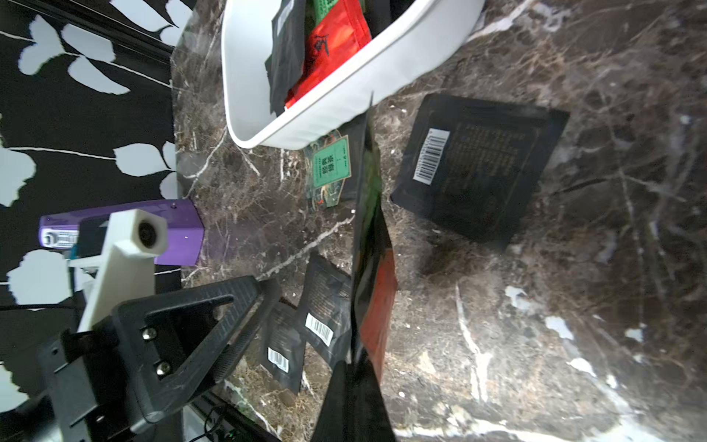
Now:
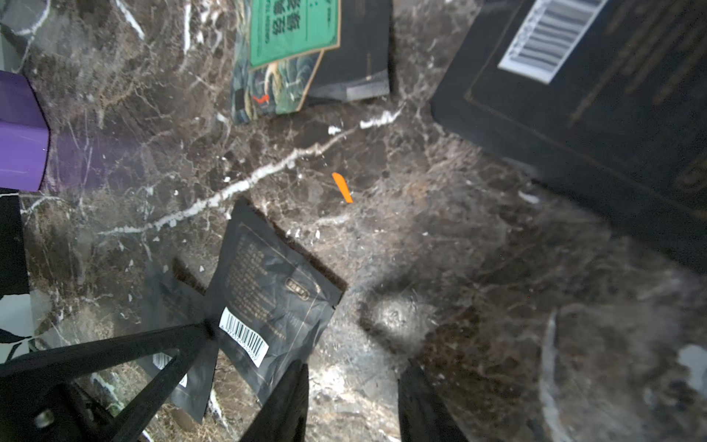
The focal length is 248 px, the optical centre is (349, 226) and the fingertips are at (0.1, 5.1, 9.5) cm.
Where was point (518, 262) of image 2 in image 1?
[438, 261]
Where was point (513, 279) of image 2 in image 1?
[438, 270]
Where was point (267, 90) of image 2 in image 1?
[322, 198]
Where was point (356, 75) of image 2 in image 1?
[359, 188]
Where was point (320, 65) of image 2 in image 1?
[344, 185]
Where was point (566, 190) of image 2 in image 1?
[447, 226]
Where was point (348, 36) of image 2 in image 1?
[354, 171]
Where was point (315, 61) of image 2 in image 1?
[341, 183]
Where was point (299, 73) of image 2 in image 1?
[335, 189]
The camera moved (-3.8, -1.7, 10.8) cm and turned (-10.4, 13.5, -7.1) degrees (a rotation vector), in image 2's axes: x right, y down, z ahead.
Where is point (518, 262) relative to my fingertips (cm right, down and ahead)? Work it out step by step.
Match in image 1: (438, 261)
Lens distortion: small
Corrected for the turn = (438, 261) rotated by (10.4, -13.5, 7.1) degrees = (374, 222)
Disparity in x = 374 − 518 = -144 px
Pixels from centre = 374 − 349 = 25 px
Depth = (focal length × move right − pixels from centre × move ahead) / disparity = (248 × (-3.8) − 25 × 10.8) / (-144) = (-942.4 − 270) / (-144) = -1212.4 / (-144) = 8.4 cm
Right of the camera = (x − centre x) × depth / focal length = (518 − 349) × 8.4 / 248 = 5.7 cm
Down from the camera = (y − centre y) × depth / focal length = (262 − 226) × 8.4 / 248 = 1.2 cm
From the fingertips = (right, down, depth) − fingertips = (5.7, 1.2, 8.4) − (0.1, 5.1, 9.5) = (5.6, -3.9, -1.1) cm
Between the fingers? no
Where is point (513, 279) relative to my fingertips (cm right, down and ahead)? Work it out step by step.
Match in image 1: (438, 270)
Lens distortion: small
Corrected for the turn = (438, 270) rotated by (10.4, -13.5, 7.1) degrees = (372, 230)
Disparity in x = 372 − 513 = -141 px
Pixels from centre = 372 − 349 = 23 px
Depth = (focal length × move right − pixels from centre × move ahead) / disparity = (248 × (-3.8) − 23 × 10.8) / (-141) = (-942.4 − 248.4) / (-141) = -1190.8 / (-141) = 8.4 cm
Right of the camera = (x − centre x) × depth / focal length = (513 − 349) × 8.4 / 248 = 5.6 cm
Down from the camera = (y − centre y) × depth / focal length = (279 − 226) × 8.4 / 248 = 1.8 cm
From the fingertips = (right, down, depth) − fingertips = (5.6, 1.8, 8.4) − (0.1, 5.1, 9.5) = (5.5, -3.3, -1.1) cm
Between the fingers? no
